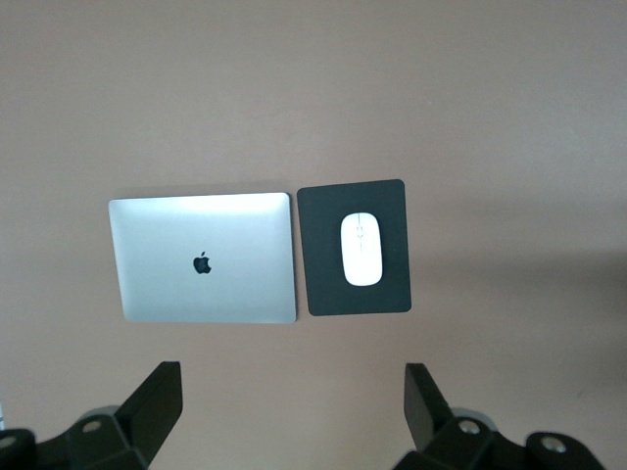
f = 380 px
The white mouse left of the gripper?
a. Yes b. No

b

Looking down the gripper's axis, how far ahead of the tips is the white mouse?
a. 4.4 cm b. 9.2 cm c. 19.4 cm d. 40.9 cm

d

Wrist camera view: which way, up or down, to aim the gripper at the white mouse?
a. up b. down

a

